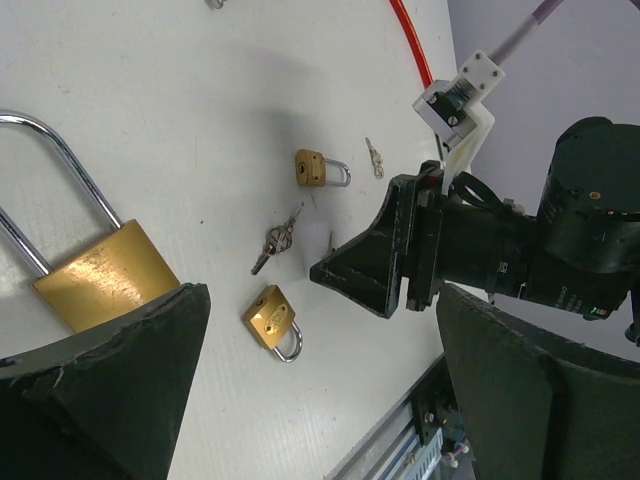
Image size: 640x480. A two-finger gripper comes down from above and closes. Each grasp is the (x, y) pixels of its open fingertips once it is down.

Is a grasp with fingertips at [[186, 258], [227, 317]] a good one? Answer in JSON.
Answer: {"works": false, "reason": "misses"}

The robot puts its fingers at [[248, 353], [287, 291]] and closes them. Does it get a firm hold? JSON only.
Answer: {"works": true}

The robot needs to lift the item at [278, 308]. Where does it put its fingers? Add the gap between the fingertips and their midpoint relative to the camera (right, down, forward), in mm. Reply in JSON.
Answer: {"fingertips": [[244, 347], [287, 291]], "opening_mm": 58, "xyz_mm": [-39, 54, 289]}

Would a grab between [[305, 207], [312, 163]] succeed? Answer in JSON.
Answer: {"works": false, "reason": "finger_hits_object"}

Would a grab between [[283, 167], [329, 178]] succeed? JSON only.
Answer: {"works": true}

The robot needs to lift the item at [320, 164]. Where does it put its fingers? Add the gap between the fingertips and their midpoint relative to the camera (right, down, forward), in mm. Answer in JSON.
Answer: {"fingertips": [[304, 204], [312, 138]], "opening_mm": 63, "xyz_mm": [-10, -64, 341]}

